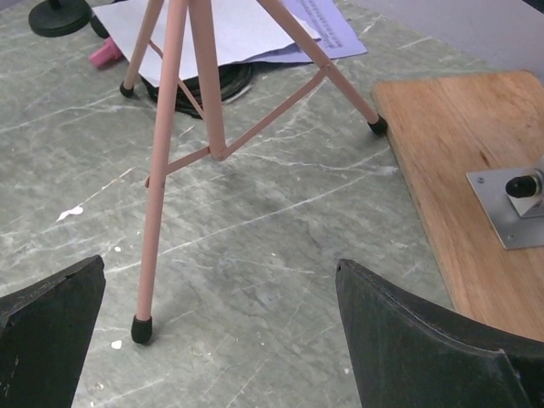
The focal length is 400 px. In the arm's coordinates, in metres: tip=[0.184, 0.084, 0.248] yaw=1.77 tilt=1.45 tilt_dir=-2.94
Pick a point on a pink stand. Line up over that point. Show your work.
Pink stand: pixel (218, 150)
Going straight down, the gripper lands at: (247, 389)
Gap right in the picture ≈ -0.024 m
Gap up in the picture ≈ 0.240 m
Picture right, in the arm's axes = (cos(yaw), sin(yaw)) = (cos(1.77), sin(1.77)) = (-0.198, 0.980)
Picture up, in the arm's axes = (-sin(yaw), cos(yaw)) = (-0.980, -0.198)
Move = gap right × picture right + gap up × picture up = -0.024 × (-0.198, 0.980) + 0.240 × (-0.980, -0.198) = (-0.230, -0.071) m
New position = tip + move = (0.184, 0.084) + (-0.230, -0.071) = (-0.046, 0.013) m
Distance to move = √((-0.230)² + (-0.071)²) = 0.241 m
Lined up already (within 0.02 m)? 0.241 ≥ 0.02, so no
